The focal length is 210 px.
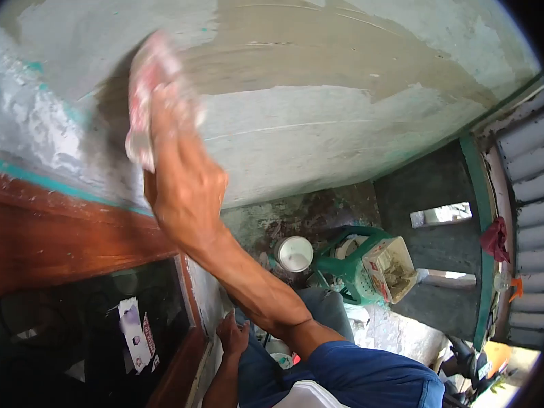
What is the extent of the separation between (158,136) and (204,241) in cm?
12.2

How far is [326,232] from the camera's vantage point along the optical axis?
4.237 feet

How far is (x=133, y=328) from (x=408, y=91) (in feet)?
2.21

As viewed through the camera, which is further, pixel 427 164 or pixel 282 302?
pixel 427 164

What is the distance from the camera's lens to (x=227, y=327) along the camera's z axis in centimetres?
61.4

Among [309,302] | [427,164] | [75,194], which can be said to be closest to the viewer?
[75,194]

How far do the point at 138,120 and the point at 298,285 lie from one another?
1243mm

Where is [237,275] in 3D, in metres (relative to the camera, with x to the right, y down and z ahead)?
(-0.042, 0.090, 0.251)

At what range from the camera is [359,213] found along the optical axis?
4.478 ft

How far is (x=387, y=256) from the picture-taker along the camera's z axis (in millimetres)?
828

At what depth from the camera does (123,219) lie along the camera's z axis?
0.969ft

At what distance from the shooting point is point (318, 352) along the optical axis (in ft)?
0.76

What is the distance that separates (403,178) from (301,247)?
80.4cm

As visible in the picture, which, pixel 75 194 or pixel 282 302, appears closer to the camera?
pixel 75 194

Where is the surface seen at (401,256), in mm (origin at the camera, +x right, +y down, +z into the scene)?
(561, 219, 752)

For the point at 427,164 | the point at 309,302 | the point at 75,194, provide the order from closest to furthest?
the point at 75,194 < the point at 309,302 < the point at 427,164

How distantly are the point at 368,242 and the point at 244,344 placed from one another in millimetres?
703

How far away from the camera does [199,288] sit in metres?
0.69

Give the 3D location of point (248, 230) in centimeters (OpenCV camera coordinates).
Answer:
(-13.9, 15.4, 123.7)

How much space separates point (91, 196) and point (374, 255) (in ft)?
2.78

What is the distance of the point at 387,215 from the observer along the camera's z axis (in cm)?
131.8

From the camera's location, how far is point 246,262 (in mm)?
266
